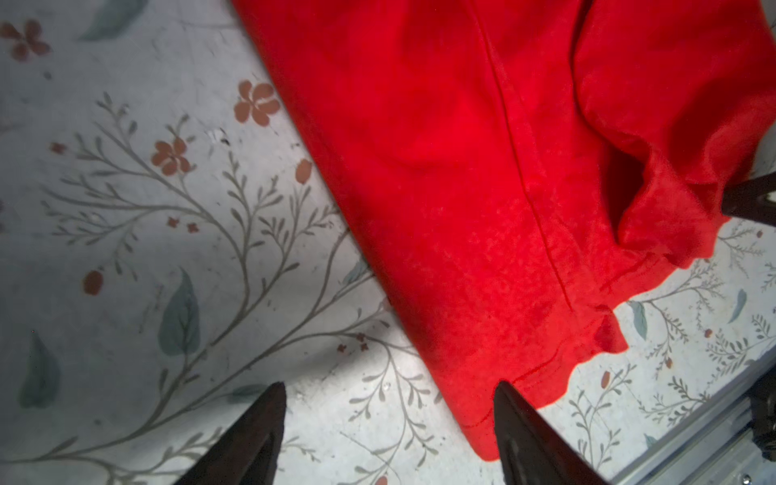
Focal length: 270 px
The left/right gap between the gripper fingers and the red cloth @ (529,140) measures 6.9 cm right.
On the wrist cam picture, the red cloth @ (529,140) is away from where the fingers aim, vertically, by 7.0 cm up.
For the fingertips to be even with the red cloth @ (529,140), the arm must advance 7.3 cm.
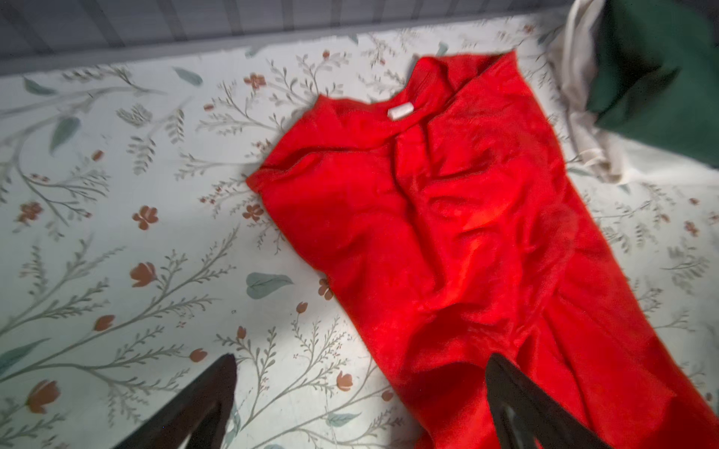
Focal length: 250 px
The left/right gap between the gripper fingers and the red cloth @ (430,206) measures 6.3 cm right.
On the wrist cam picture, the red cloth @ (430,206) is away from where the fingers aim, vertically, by 0.4 cm up.
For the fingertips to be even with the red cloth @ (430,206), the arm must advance 13.7 cm.
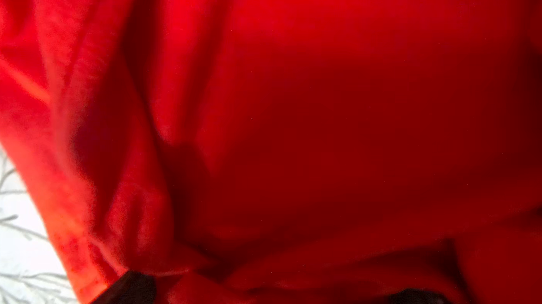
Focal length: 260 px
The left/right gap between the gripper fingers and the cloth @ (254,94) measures 0.4 cm left.
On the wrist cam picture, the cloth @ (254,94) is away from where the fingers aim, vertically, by 6.2 cm up.
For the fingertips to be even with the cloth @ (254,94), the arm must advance 1.1 cm.
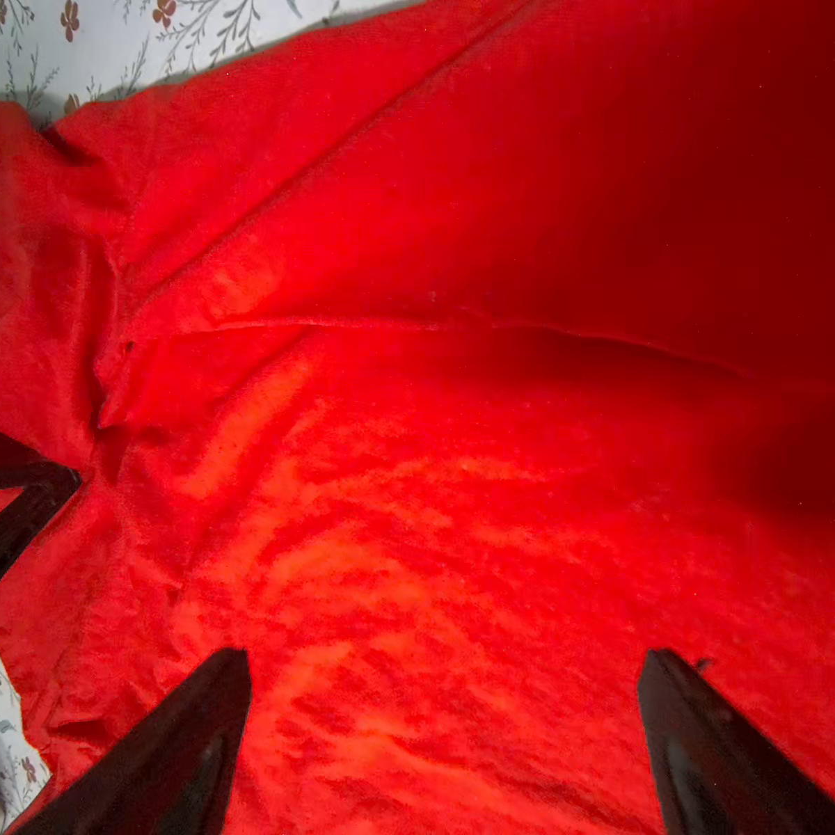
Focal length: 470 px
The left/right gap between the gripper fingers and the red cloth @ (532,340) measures 2.7 cm right.
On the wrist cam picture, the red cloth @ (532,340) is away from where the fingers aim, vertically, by 4.1 cm up.
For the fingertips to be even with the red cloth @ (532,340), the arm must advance 7.4 cm.
